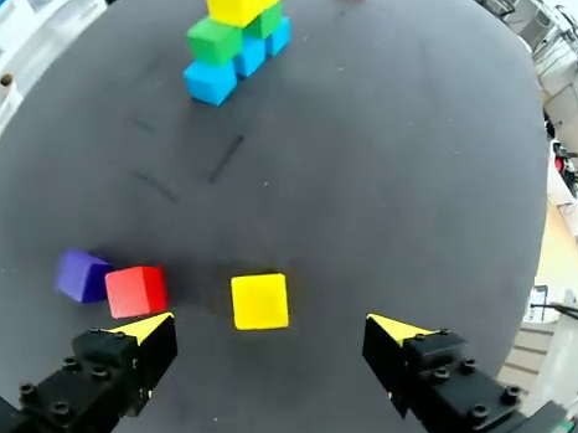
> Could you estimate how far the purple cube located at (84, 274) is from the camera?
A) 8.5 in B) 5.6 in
B
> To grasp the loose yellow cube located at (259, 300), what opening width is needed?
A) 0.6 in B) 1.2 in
B
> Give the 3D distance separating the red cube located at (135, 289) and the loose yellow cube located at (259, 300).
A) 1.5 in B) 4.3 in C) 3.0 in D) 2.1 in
C
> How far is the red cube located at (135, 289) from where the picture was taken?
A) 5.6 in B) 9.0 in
A
